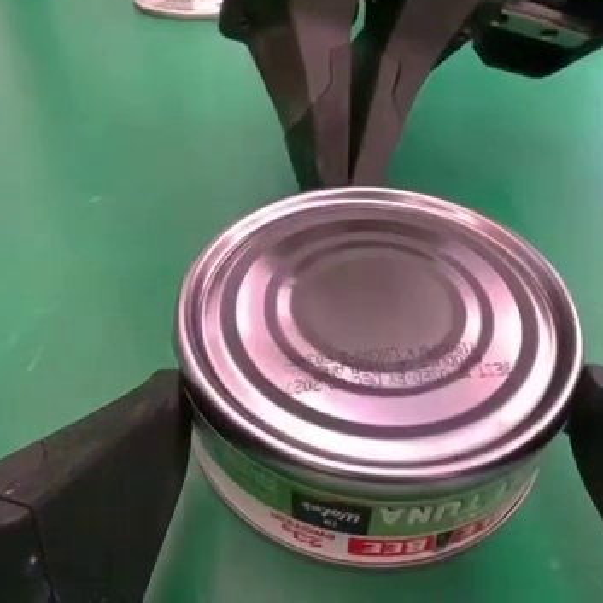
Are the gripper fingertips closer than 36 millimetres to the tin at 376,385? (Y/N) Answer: Y
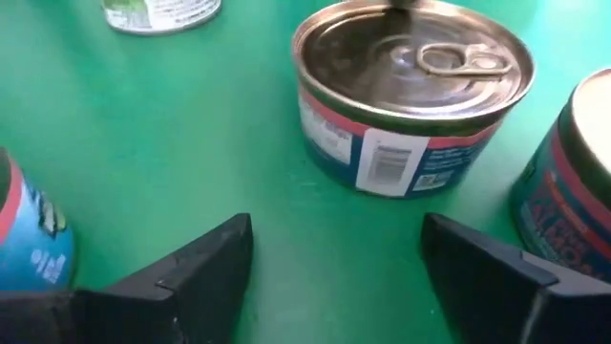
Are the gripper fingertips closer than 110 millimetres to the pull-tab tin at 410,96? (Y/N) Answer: Y
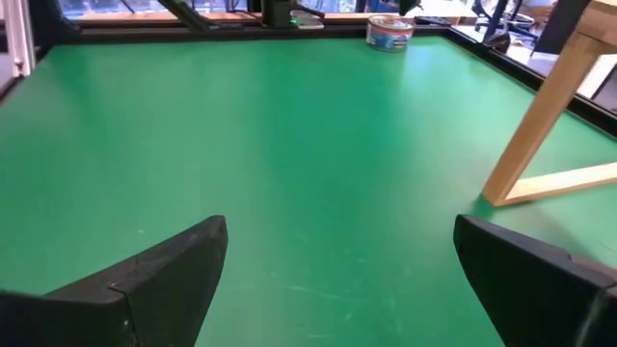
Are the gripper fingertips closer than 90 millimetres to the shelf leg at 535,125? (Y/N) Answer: N
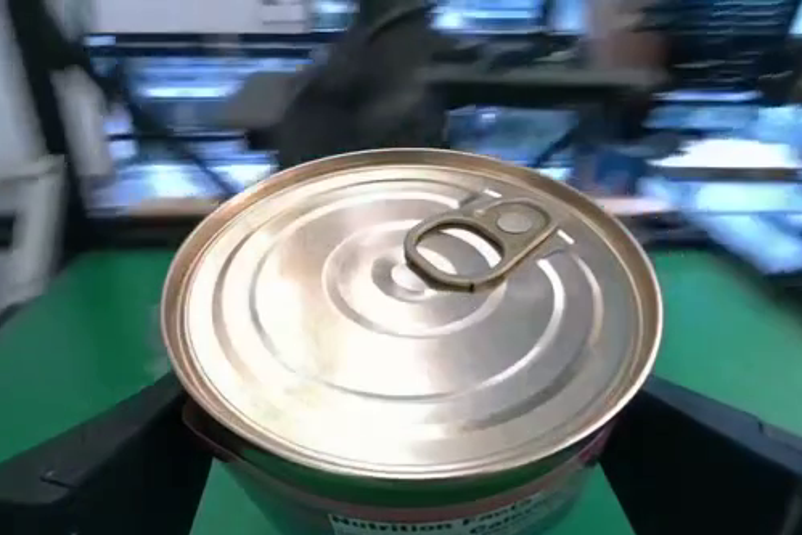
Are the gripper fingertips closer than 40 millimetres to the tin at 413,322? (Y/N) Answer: Y
